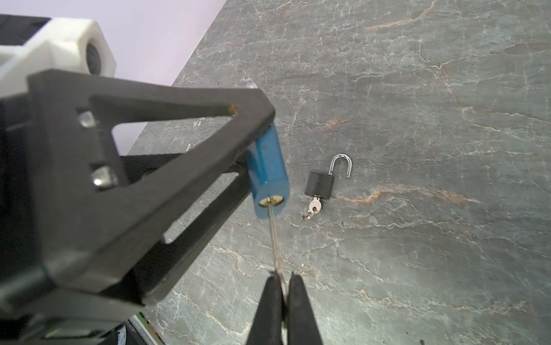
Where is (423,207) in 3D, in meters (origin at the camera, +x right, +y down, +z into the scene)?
(0.159, 0.033, 0.273)

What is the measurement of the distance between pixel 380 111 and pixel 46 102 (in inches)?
13.20

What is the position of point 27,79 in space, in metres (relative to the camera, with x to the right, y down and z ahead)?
(-0.080, -0.028, 0.082)

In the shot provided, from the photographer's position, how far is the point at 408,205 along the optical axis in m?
0.280

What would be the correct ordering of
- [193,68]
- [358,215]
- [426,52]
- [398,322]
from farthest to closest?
1. [193,68]
2. [426,52]
3. [358,215]
4. [398,322]

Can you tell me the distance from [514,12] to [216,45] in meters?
0.521

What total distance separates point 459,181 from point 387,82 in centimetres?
15.2

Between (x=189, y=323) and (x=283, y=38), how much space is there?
460mm

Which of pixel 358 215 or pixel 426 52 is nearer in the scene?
pixel 358 215

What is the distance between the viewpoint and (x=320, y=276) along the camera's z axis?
29.8cm

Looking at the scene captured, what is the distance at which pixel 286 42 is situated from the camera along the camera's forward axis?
46.4cm

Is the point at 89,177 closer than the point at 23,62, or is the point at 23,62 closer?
the point at 89,177

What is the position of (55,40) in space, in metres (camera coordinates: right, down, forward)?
(-0.105, -0.059, 0.119)

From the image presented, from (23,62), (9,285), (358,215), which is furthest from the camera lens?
(358,215)

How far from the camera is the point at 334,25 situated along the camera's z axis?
0.424 meters

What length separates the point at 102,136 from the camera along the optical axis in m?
0.081

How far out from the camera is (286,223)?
0.339 m

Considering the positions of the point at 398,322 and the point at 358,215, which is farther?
the point at 358,215

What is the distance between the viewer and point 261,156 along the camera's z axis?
0.334ft

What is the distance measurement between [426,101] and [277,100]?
0.724 ft

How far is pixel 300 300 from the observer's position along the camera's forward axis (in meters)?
0.075

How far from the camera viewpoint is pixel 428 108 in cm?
30.4

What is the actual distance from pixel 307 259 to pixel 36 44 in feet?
0.943
